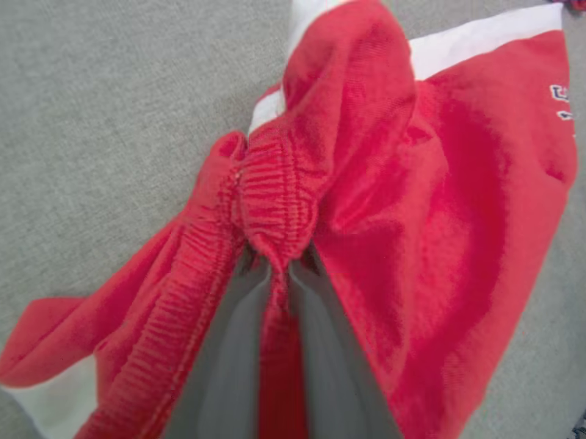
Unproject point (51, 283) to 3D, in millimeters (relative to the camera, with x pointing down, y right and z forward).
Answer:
(23, -85, 102)

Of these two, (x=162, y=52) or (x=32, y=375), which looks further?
(x=162, y=52)

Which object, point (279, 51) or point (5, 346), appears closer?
point (5, 346)

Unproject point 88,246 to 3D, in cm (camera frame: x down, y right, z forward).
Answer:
(1.0, -7.5, 10.7)

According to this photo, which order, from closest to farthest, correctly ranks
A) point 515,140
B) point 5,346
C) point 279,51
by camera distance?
1. point 5,346
2. point 515,140
3. point 279,51

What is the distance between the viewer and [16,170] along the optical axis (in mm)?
106

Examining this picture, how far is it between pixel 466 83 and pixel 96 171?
16.6 centimetres

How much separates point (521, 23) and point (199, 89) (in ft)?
0.58

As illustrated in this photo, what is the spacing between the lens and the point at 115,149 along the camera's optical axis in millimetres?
115

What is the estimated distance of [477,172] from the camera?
0.419 ft

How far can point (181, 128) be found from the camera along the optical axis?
12.4 centimetres

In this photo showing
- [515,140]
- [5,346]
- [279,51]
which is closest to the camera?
[5,346]

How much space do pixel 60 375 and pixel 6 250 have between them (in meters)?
0.05

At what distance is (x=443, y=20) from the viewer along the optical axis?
17.9cm

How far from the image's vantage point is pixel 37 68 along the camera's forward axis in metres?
0.12

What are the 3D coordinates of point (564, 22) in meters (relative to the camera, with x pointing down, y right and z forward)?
(-0.153, 0.211, 0.219)

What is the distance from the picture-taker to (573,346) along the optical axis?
0.17 m

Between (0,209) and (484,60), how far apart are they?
218 millimetres

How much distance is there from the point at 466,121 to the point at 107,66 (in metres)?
0.16

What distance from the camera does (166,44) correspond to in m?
0.13

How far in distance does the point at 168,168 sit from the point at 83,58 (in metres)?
0.06

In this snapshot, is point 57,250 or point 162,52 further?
point 162,52

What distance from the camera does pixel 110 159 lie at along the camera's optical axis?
11.4 cm
